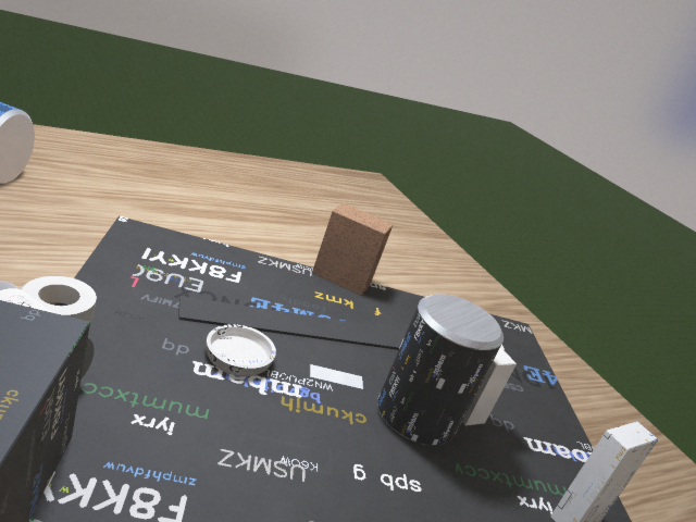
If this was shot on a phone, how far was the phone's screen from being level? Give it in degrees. 65°
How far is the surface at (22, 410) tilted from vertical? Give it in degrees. 90°
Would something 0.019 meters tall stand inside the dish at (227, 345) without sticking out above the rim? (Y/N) N
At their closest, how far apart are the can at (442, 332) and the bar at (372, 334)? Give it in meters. 0.063 meters
